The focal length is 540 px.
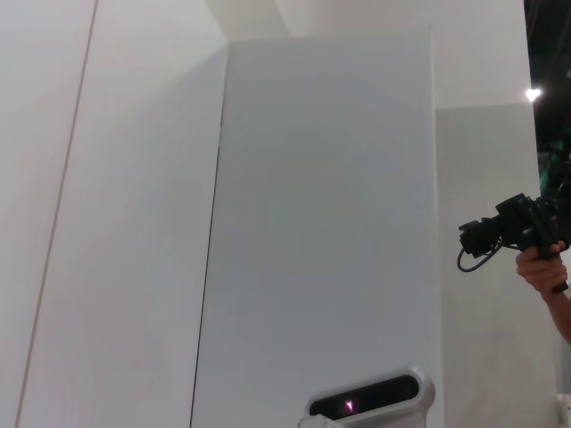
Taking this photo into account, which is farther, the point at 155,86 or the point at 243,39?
the point at 243,39

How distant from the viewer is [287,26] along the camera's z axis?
1619 mm

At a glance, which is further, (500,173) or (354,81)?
(500,173)

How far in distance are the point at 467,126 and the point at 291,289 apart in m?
1.371

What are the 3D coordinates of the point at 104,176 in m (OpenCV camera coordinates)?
(-0.215, -0.048, 0.672)

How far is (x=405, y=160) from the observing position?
0.933 metres

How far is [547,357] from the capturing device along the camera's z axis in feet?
5.569

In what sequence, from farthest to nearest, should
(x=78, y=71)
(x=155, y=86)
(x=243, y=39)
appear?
(x=243, y=39) → (x=155, y=86) → (x=78, y=71)

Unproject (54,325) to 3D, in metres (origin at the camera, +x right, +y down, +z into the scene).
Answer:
(-0.233, 0.114, 0.569)

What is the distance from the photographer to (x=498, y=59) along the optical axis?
2.080 meters

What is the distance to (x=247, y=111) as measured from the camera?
102.7 centimetres

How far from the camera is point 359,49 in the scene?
40.69 inches

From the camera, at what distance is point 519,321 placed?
5.718 feet

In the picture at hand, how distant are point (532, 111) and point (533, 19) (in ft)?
9.655

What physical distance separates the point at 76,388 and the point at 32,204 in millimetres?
205

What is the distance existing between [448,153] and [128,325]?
155.3 centimetres

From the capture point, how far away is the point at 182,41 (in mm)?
914

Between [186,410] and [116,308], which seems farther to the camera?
[186,410]

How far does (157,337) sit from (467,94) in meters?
1.671

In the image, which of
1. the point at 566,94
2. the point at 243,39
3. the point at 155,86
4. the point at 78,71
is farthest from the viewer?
the point at 566,94

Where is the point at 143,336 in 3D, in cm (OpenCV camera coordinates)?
(-18.2, 16.1, 73.1)

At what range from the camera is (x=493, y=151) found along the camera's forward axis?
194.8 cm

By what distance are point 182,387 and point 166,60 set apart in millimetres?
505
